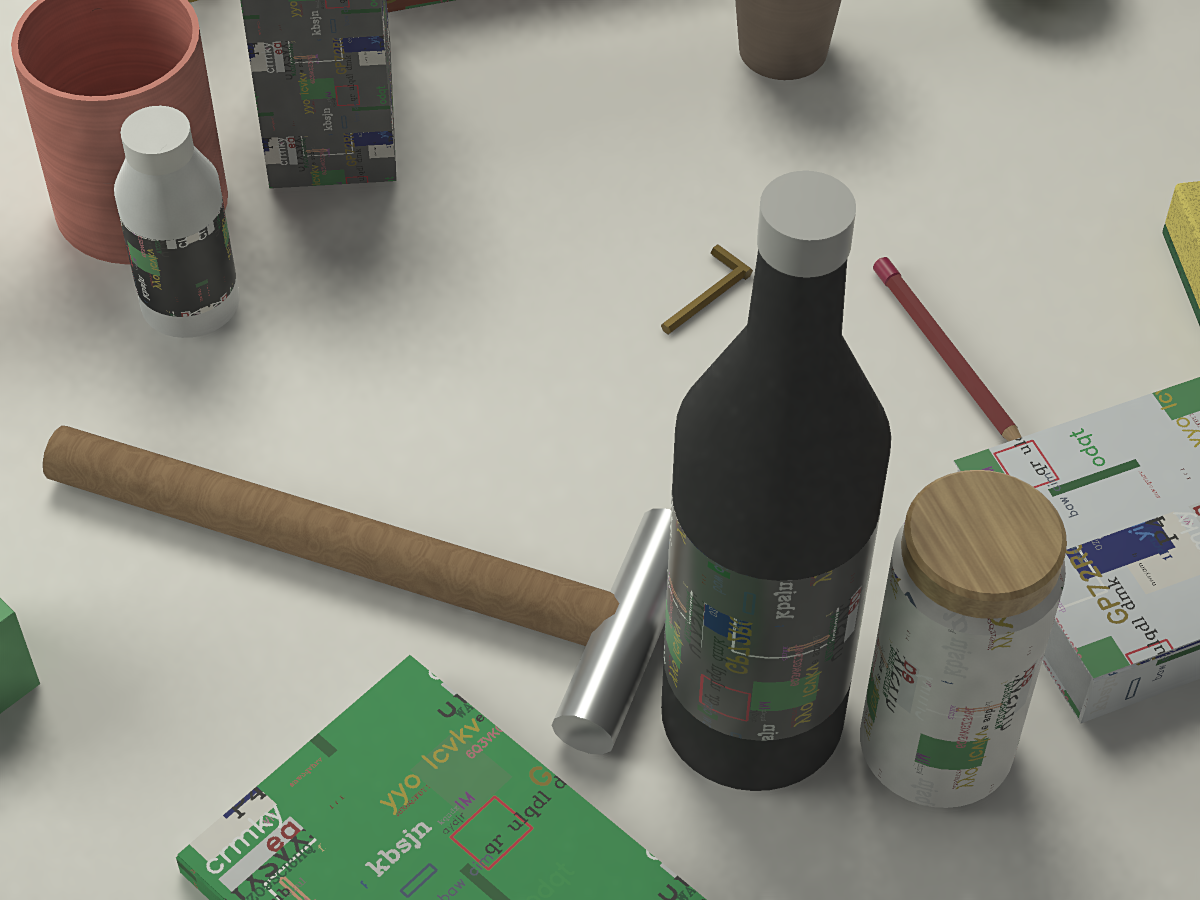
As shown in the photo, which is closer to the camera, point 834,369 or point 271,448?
point 834,369

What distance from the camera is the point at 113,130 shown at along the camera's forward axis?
1.037m

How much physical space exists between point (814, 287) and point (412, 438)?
13.92 inches

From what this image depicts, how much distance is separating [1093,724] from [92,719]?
414mm

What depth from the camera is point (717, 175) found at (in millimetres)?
1146

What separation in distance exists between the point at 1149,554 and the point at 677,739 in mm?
214

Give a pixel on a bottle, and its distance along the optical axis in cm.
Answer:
(174,226), 102.0 cm

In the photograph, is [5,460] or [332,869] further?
[5,460]

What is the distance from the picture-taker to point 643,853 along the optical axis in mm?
900

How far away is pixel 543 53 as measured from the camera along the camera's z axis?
3.935 ft

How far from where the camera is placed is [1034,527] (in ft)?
2.713

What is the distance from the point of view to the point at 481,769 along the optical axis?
0.922 m

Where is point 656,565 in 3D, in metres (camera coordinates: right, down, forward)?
(0.024, 0.049, 0.969)

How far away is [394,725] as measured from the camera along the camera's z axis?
93.5 cm

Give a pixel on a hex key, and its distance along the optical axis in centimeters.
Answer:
[712,291], 109.1 centimeters

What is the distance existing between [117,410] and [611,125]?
0.961ft

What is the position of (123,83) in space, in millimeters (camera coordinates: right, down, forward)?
(-233, -179, 1124)

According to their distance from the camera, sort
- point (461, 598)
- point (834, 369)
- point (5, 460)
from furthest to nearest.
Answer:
point (5, 460) → point (461, 598) → point (834, 369)

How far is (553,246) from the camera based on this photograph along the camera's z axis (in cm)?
111.6
